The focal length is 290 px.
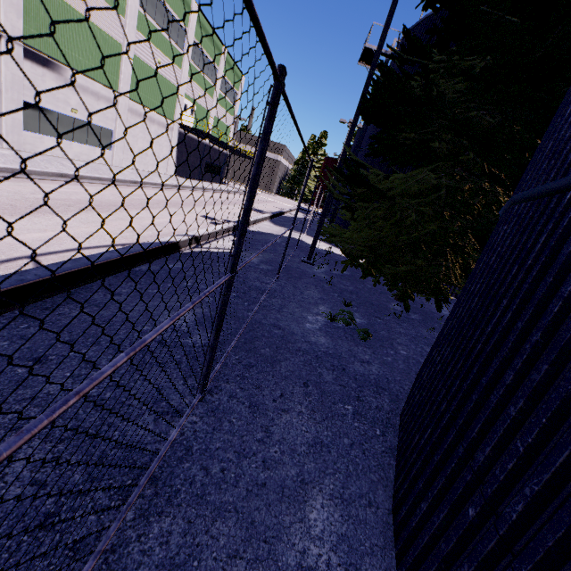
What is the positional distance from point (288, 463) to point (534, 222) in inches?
116

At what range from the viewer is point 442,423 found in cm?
230

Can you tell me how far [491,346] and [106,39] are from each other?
87.5ft

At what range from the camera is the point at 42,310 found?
4.15m

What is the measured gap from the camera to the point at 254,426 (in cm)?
298

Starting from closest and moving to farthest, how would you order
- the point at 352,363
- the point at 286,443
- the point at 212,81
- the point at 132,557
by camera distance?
the point at 132,557 < the point at 286,443 < the point at 352,363 < the point at 212,81

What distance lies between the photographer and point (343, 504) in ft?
8.16

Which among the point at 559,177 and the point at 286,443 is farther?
the point at 286,443

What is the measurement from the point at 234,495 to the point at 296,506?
0.53 meters

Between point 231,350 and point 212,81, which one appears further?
point 212,81

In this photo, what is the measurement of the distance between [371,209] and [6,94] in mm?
18637

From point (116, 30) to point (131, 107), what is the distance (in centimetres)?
462

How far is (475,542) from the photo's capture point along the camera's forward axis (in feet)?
4.95

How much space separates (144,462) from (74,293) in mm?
3761

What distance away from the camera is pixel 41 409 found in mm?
2479

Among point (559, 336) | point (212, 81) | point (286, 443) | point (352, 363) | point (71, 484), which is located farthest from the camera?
point (212, 81)

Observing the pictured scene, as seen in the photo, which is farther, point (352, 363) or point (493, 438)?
point (352, 363)

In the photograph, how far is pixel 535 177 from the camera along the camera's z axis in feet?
8.74

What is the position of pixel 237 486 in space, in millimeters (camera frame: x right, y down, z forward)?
(-395, 1667, 2365)

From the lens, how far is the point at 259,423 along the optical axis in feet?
9.99

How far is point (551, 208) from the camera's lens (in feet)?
6.69

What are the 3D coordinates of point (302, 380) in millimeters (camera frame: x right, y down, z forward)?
(229, 1318, 3959)

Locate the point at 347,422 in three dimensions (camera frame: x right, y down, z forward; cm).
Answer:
(75, 166, 345)
